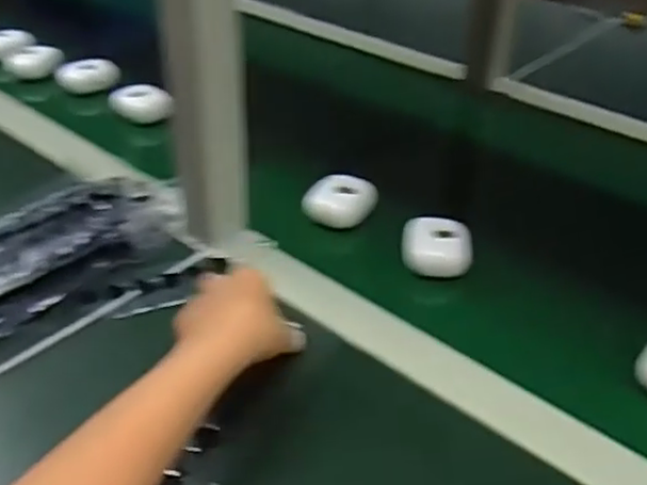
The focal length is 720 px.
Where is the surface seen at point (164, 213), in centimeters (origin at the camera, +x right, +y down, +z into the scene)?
(-12.8, -2.3, 58.0)

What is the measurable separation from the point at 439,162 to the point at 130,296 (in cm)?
57.1

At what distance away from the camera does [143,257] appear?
22.48 inches

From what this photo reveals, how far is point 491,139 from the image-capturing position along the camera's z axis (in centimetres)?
86.8

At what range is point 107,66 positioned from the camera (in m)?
0.84

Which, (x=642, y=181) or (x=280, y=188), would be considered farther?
(x=642, y=181)

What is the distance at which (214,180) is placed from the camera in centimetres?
54.7

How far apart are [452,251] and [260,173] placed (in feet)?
0.67

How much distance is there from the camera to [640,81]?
1.76 meters

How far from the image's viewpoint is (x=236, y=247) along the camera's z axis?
0.58 m

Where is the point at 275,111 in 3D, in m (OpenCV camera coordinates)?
(-0.065, -0.178, 0.976)

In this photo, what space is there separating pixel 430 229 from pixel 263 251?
0.13 meters

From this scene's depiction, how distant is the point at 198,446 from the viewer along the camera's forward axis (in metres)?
0.43

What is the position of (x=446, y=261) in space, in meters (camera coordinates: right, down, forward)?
(0.094, 0.015, 0.560)

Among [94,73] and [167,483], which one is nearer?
[167,483]

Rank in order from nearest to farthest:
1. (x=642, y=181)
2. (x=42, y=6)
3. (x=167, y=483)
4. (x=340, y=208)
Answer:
(x=167, y=483) → (x=340, y=208) → (x=642, y=181) → (x=42, y=6)

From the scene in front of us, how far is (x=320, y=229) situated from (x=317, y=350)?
6.38 inches

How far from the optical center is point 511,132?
844 mm

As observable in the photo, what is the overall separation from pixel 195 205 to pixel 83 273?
3.87 inches

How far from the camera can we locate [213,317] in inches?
15.65

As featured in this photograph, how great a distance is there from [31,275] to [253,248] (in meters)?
0.17

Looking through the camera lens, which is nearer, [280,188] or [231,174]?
[231,174]

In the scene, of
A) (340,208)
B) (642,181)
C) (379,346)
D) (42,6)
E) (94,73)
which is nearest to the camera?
(379,346)
